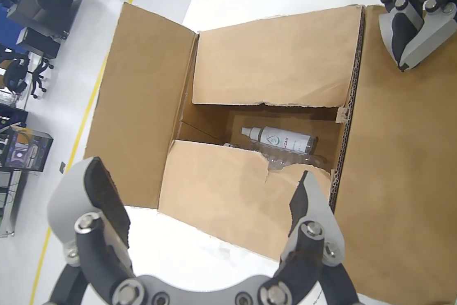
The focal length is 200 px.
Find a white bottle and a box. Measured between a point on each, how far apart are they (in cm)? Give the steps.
White bottle: pixel (273, 138), depth ≈ 36.5 cm
Box: pixel (178, 93), depth ≈ 32.9 cm
Offset across the image ≈ 18.7 cm
Depth offset = 36.5 - 32.9 = 3.6 cm
Distance = √(offset across the image² + depth offset²) = √(18.7² + 3.6²) = 19.0 cm
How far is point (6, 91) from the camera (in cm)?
321.9
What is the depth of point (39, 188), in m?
2.37
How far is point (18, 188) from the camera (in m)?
2.76
